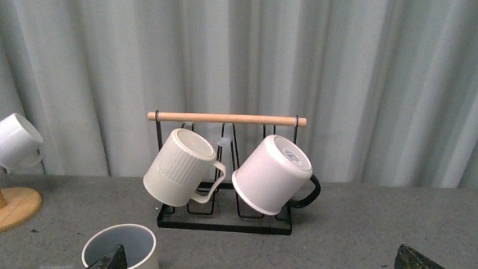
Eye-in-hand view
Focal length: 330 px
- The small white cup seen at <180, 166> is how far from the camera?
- 46.8 cm from the camera.
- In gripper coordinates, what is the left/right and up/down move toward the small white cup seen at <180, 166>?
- The alignment correction needed for the small white cup seen at <180, 166> in gripper coordinates is 7.6 cm left and 14.9 cm down.
